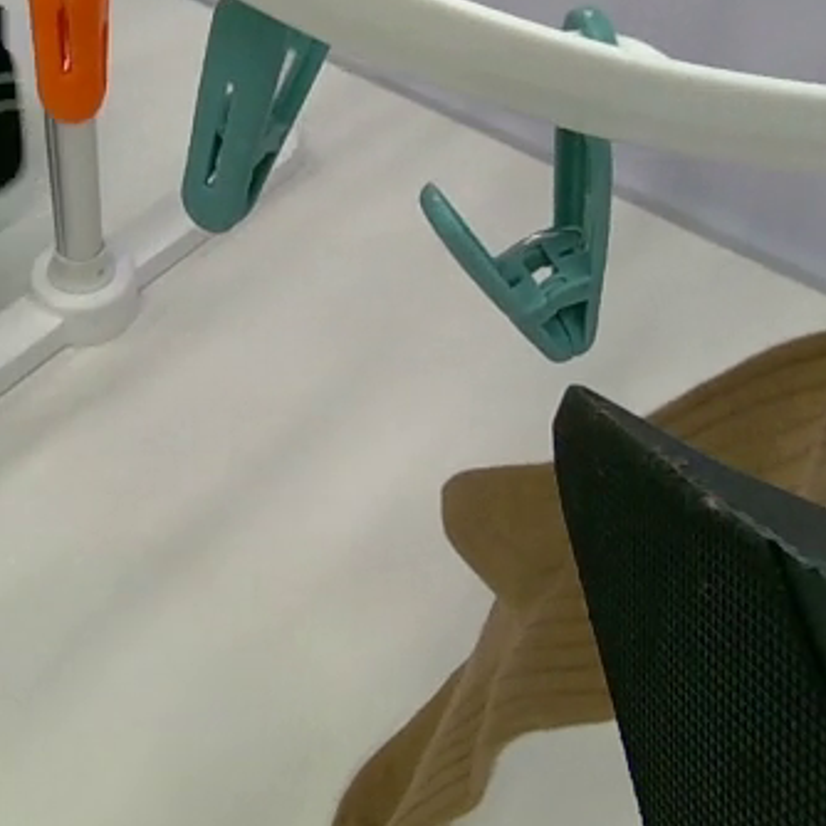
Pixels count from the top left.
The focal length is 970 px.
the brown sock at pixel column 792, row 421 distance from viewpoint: 212 mm.
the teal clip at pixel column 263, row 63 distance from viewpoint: 174 mm.
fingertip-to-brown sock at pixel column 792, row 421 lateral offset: Right 116 mm.
